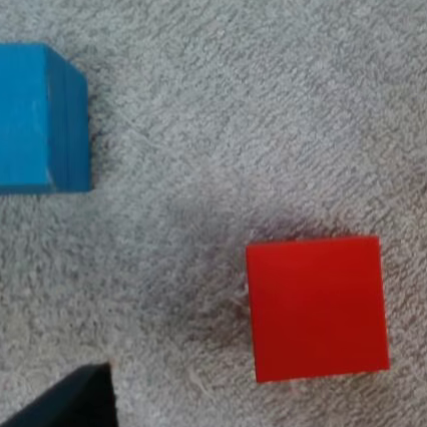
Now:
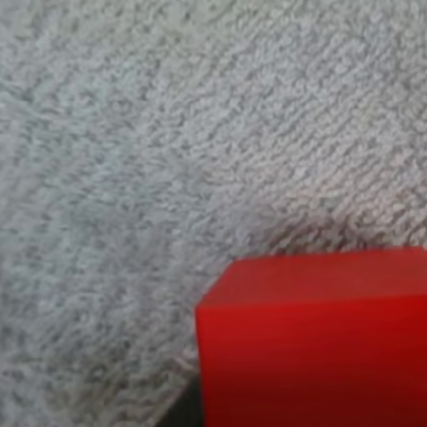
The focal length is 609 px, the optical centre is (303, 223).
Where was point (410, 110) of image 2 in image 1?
[376, 152]
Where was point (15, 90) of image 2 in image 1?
[137, 129]
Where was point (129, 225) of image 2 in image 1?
[203, 214]
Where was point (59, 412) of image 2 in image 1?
[148, 335]
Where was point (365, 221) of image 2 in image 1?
[348, 216]
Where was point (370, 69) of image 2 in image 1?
[353, 128]
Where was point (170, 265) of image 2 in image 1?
[227, 240]
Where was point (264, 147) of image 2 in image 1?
[289, 170]
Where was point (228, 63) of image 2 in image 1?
[270, 120]
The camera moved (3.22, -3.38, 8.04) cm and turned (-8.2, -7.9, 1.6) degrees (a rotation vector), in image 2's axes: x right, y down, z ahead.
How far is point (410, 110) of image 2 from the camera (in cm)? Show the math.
Same point in image 1: (376, 152)
Lens distortion: small
Without the rotation = (376, 152) rotated by (8.2, 7.9, -1.6) degrees = (463, 55)
Shift in y = 55 - 110 = -55 px
Pixels from centre = 55 - 223 = -168 px
Depth = (focal length × move down - pixels from centre × move ahead) / shift = (609 × (-3.38) - (-168) × 8.04) / (-55) = (-2058.42 - (-1350.72)) / (-55) = -707.7 / (-55) = 12.9 cm
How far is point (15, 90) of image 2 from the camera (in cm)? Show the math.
Same point in image 1: (137, 129)
Lens distortion: small
Without the rotation = (137, 129) rotated by (8.2, 7.9, -1.6) degrees = (217, 45)
Shift in x = 217 - 15 = 202 px
Pixels from centre = 217 - 303 = -86 px
Depth = (focal length × move right - pixels from centre × move ahead) / shift = (609 × 3.22 - (-86) × 8.04) / 202 = (1960.98 - (-691.44)) / 202 = 2652.42 / 202 = 13.1 cm
